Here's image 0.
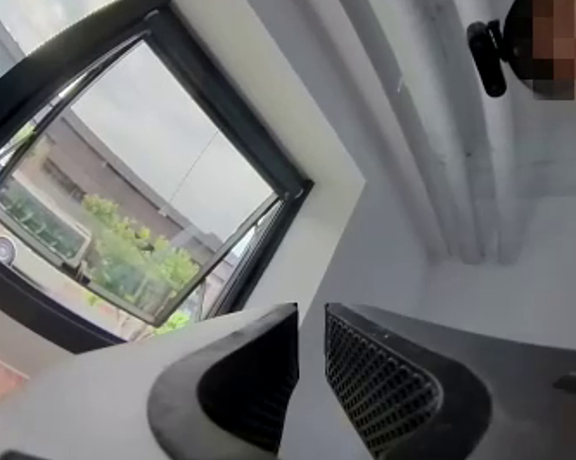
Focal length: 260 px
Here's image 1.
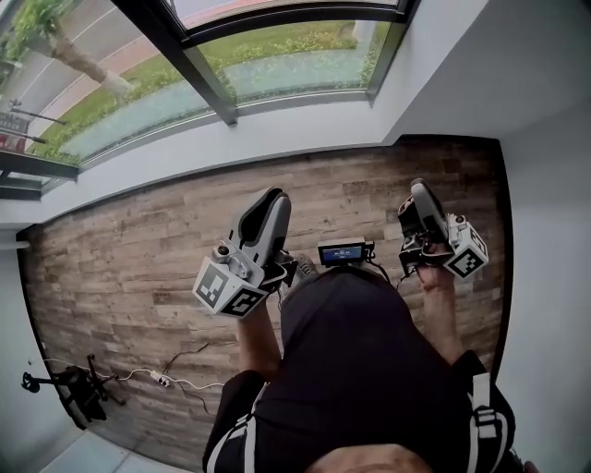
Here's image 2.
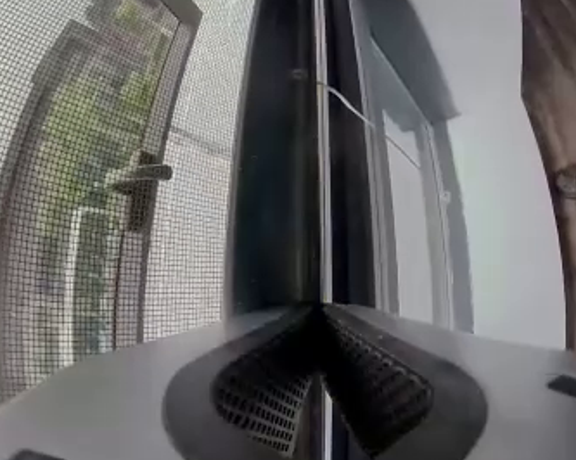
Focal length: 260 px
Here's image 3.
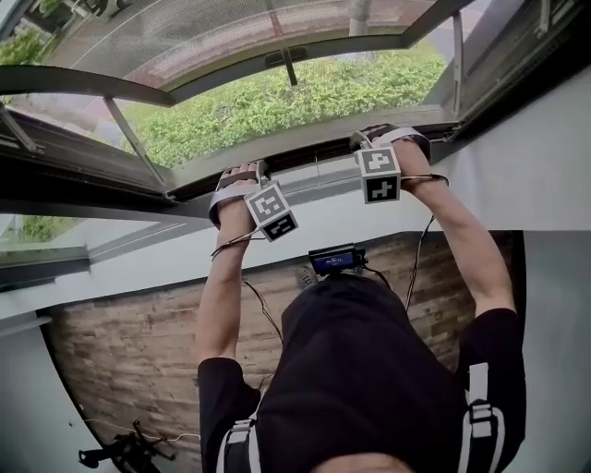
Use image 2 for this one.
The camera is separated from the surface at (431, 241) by 830 millimetres.
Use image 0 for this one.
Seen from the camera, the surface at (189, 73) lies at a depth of 690 millimetres.
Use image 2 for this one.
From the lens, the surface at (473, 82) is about 611 millimetres away.
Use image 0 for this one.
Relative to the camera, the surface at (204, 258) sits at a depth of 1085 millimetres.
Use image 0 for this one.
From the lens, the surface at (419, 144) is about 925 millimetres away.
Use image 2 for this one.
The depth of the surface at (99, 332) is 325 millimetres.
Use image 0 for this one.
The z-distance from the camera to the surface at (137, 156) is 802 millimetres.
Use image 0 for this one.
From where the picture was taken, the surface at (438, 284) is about 1512 millimetres away.
